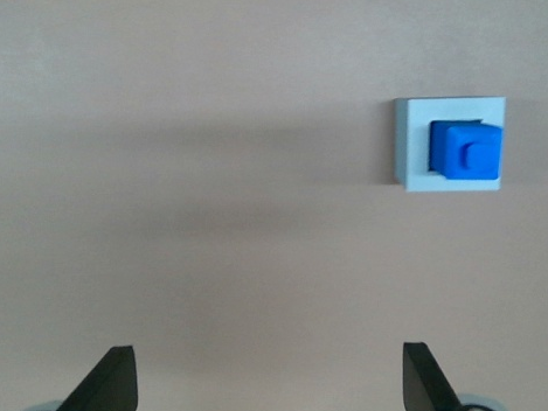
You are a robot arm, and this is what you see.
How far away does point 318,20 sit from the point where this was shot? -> Around 482 mm
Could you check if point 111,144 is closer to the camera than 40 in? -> Yes
